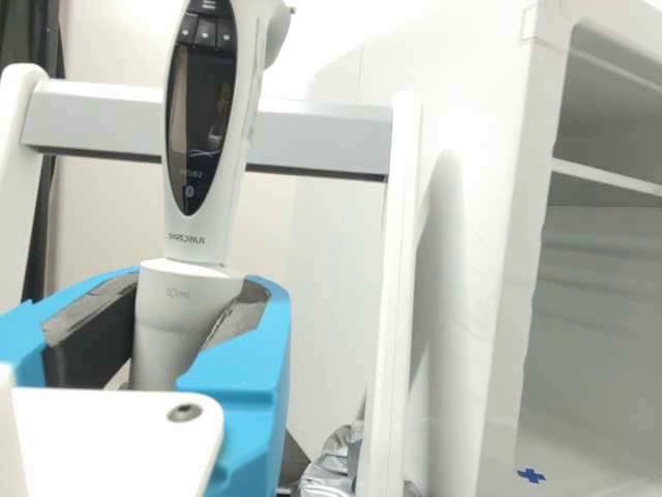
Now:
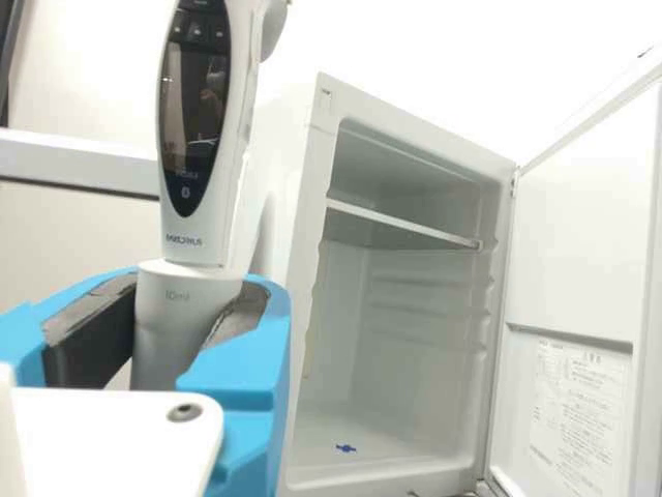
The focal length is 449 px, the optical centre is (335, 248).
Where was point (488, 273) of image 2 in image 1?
out of view
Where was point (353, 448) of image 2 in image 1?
[539, 475]
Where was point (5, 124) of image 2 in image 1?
[61, 73]
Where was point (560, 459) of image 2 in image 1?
out of view
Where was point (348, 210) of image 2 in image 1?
[564, 170]
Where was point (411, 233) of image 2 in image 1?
[622, 193]
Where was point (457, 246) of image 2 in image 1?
out of view
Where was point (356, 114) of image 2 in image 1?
[592, 15]
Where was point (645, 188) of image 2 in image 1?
out of view
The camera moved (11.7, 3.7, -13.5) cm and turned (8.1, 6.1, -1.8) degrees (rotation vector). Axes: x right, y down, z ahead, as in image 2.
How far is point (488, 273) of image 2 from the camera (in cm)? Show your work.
Same point in image 1: out of view, so can't triangulate
Depth by eye ≈ 60.1 cm
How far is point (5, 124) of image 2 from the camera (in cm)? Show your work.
Same point in image 1: (61, 73)
Lens distortion: small
Corrected for the turn = (61, 73) rotated by (-8.1, -6.1, 1.8) degrees = (11, 124)
Shift in x = 11 - 5 = 6 px, too small to triangulate
Depth by eye ≈ 118.5 cm
